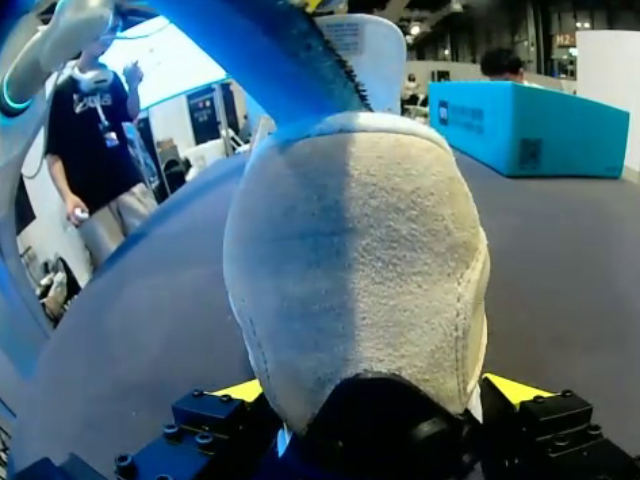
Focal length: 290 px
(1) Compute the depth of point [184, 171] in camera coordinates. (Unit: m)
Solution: About 3.484 meters
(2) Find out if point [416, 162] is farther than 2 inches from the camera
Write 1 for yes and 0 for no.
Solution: 1
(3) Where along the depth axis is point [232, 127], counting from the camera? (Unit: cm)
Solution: About 414.2 centimeters
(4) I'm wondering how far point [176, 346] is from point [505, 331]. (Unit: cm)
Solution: About 21.8 centimeters
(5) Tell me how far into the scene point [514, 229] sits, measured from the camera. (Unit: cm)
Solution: About 21.8 centimeters
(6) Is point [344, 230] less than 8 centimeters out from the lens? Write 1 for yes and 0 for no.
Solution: 1
